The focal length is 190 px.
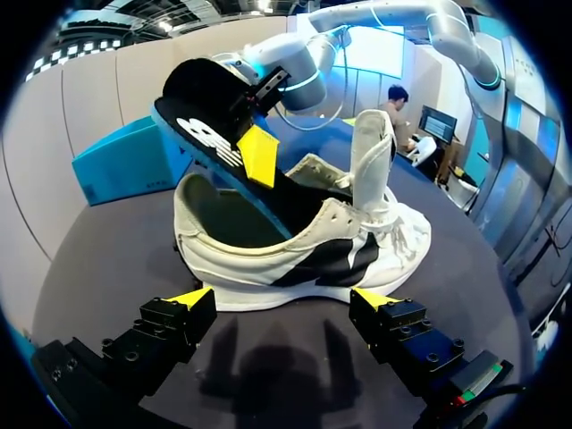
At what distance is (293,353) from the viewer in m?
0.138

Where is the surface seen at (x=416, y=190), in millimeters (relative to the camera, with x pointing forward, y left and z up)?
(357, -307, 65)

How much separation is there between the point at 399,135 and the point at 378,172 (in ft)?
5.964

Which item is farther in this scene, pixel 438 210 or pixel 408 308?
pixel 438 210

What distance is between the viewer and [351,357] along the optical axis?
13.1cm

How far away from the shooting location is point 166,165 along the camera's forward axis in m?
0.305

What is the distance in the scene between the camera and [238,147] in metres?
0.126

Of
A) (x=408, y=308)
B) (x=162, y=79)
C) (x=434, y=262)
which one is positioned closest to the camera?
(x=408, y=308)

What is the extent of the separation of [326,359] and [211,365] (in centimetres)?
10.4

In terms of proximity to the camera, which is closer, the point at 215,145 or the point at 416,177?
the point at 215,145

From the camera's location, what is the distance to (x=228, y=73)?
133mm

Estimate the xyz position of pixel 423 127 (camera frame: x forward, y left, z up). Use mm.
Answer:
(1807, -1868, 1232)

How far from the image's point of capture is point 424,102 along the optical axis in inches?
64.85

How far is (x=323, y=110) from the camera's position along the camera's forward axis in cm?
186.4

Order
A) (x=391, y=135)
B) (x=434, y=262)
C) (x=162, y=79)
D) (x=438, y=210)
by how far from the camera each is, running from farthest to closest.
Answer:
(x=162, y=79), (x=438, y=210), (x=434, y=262), (x=391, y=135)

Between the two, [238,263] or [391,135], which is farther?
[238,263]

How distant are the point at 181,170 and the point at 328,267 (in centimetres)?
38.3

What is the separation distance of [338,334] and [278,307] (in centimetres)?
6.6

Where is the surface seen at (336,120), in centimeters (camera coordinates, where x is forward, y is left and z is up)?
(89.0, -28.0, 53.0)

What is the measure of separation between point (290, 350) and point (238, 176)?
15.1 cm

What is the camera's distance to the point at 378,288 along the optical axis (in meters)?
0.161

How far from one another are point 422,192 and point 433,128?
2.331 meters

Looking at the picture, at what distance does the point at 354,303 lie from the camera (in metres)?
0.102
